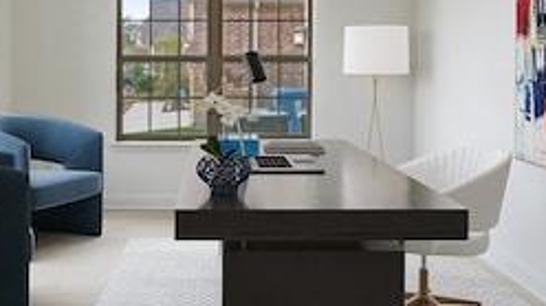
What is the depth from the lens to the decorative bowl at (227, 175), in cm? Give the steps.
Edge pixels: (195, 171), (252, 171)
True size parallel to the image plane ~ 19.1 cm
Apparent size = 252 - 195 = 57 px
Focal length ~ 730 px
Distance = focal length * true size / apparent size = 730 * 19.1 / 57 = 244.6 cm
